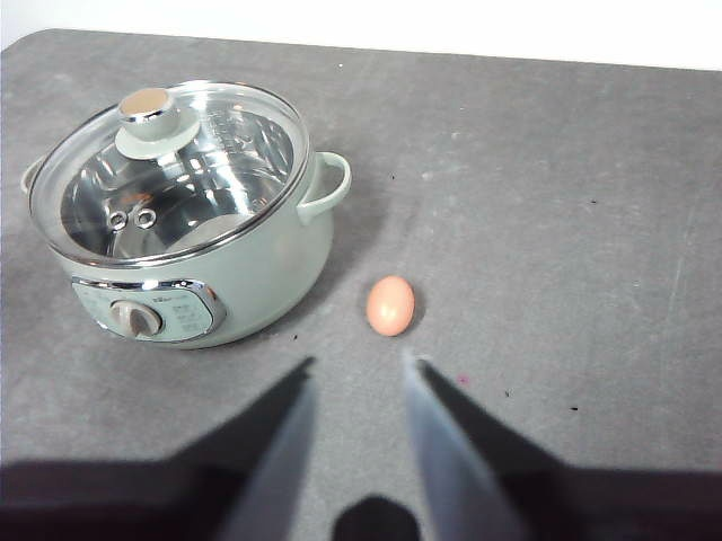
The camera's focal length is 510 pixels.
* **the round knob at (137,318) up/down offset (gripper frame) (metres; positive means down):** 0.107
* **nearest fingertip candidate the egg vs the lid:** egg
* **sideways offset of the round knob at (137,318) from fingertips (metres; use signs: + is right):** -0.180
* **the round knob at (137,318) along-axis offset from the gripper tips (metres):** 0.240
